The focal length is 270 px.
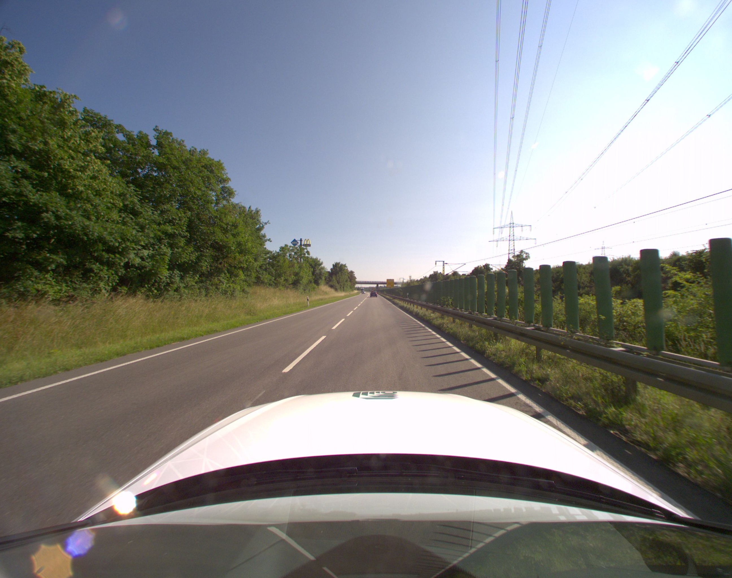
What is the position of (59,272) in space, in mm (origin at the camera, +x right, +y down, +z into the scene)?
(-10978, -521, 9654)

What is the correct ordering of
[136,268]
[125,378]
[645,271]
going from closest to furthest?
[645,271] → [125,378] → [136,268]

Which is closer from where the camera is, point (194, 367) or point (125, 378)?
point (125, 378)

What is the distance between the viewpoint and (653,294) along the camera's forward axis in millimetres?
3281

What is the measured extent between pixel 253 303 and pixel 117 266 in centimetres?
1012

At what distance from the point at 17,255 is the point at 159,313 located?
4525 millimetres

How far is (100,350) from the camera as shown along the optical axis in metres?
7.77

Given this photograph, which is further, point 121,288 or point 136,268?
point 136,268

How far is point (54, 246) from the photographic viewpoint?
9456 millimetres

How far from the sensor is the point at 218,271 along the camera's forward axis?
1926cm

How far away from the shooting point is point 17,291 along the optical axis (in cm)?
901

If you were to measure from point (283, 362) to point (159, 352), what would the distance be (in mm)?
4042

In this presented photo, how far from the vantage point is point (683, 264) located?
33661 millimetres

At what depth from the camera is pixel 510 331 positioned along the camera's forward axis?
233 inches

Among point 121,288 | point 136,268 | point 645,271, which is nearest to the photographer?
point 645,271

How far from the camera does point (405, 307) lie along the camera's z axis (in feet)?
80.2

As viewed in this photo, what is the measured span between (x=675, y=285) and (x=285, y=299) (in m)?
42.4

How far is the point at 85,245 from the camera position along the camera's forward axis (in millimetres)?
10375

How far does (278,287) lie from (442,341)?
1069 inches

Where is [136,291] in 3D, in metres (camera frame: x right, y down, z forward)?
(-10.57, 0.21, 12.34)

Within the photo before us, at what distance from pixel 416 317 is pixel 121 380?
12.9 metres

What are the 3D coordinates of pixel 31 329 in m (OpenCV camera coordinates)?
(-9.33, 1.15, 7.52)

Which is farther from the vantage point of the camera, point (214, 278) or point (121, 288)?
point (214, 278)
